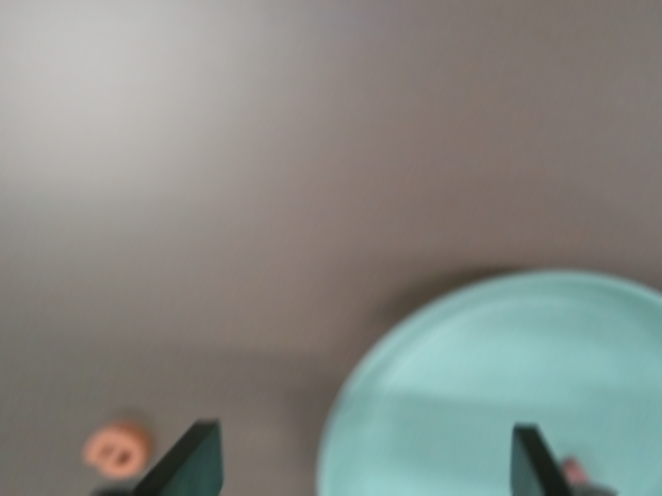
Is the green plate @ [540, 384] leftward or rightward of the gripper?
right

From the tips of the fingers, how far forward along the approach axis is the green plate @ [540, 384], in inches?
2.5

